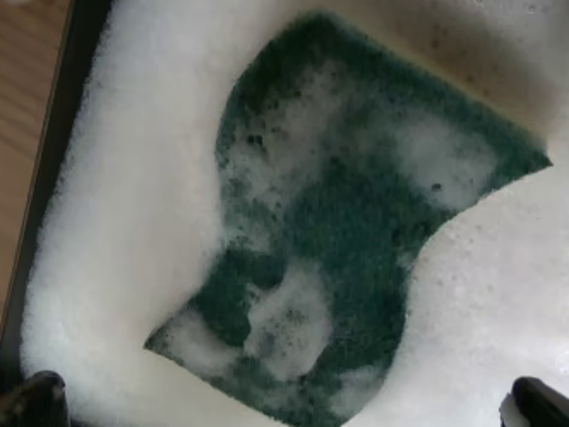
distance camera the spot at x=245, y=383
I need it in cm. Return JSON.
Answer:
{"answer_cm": 17.4}
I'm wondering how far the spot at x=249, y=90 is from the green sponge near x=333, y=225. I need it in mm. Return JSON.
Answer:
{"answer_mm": 41}
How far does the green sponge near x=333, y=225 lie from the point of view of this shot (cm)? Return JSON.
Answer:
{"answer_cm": 14.5}
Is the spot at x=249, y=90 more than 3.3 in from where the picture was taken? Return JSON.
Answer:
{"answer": true}
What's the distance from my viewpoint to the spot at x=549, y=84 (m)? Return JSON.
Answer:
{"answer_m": 0.130}
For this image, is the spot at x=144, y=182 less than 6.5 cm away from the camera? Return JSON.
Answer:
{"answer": false}
